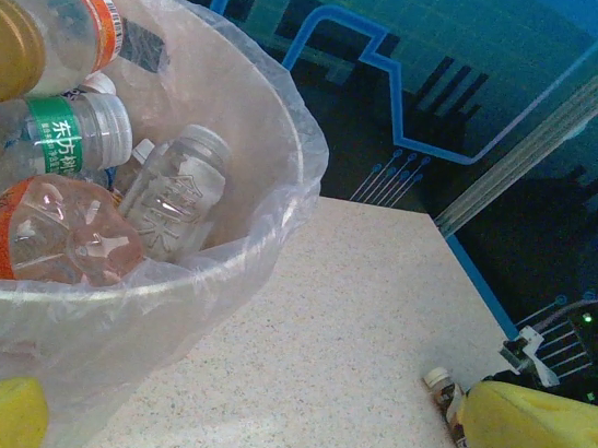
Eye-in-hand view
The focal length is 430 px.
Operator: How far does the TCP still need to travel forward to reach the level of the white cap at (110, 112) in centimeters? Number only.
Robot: 16.2
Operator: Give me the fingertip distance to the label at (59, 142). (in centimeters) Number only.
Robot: 17.0
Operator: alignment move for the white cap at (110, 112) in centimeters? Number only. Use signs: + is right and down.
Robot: [-7.7, -3.4]
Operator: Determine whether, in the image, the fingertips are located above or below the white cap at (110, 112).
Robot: below
